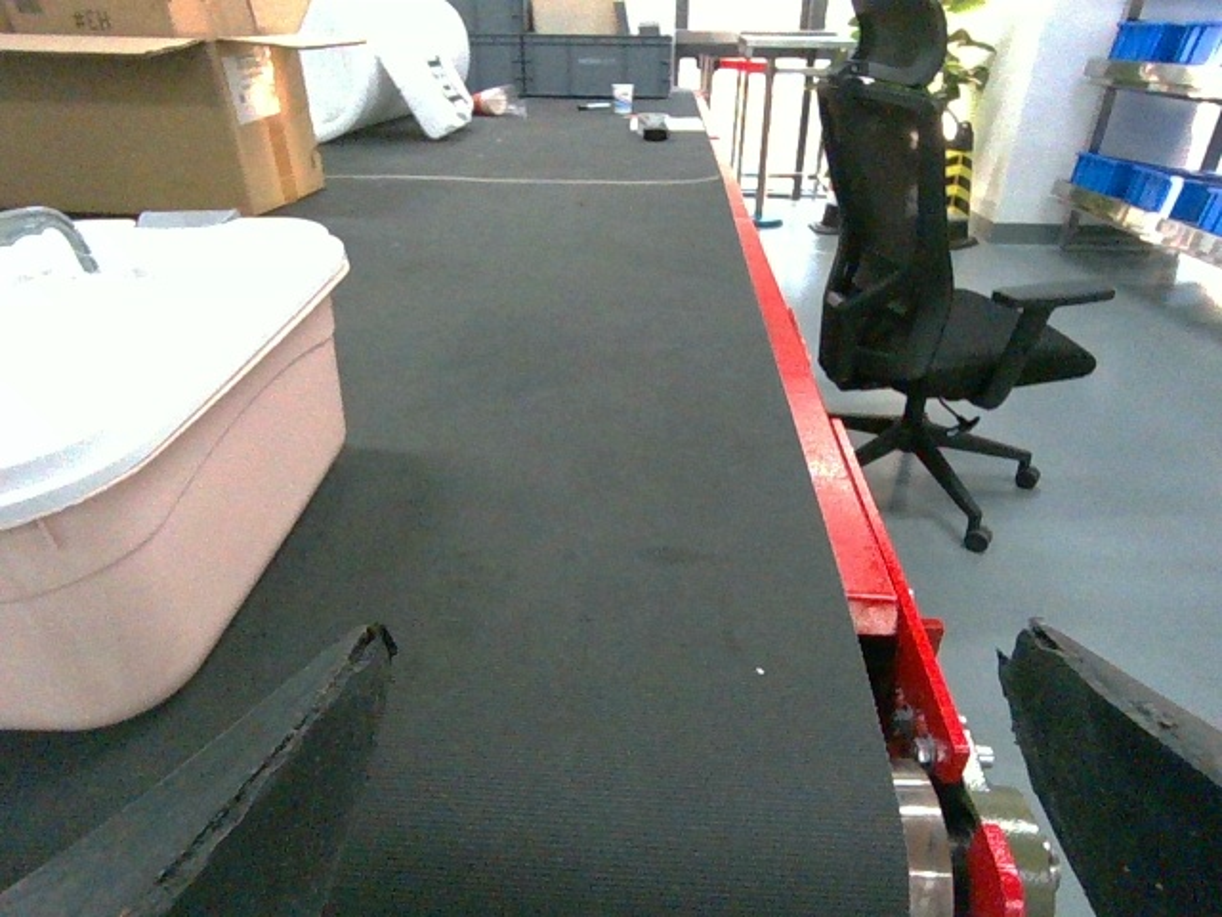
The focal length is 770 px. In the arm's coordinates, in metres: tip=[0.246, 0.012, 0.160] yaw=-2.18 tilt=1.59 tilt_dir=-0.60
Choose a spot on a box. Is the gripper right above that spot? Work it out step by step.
Box: pixel (155, 554)
Spot straight below the gripper: below the picture
Gap right in the picture ≈ -0.209 m
Gap up in the picture ≈ 0.183 m
Picture right, in the arm's axes = (cos(yaw), sin(yaw)) = (cos(-2.18), sin(-2.18)) = (-0.572, -0.820)
Picture up, in the arm's axes = (-sin(yaw), cos(yaw)) = (0.820, -0.572)
Move = gap right × picture right + gap up × picture up = -0.209 × (-0.572, -0.820) + 0.183 × (0.820, -0.572) = (0.270, 0.067) m
New position = tip + move = (0.246, 0.012) + (0.270, 0.067) = (0.516, 0.079) m
Length of the move = √(0.270² + 0.067²) = 0.278 m
Lined up (within 0.02 m)? 0.278 ≥ 0.02, so no
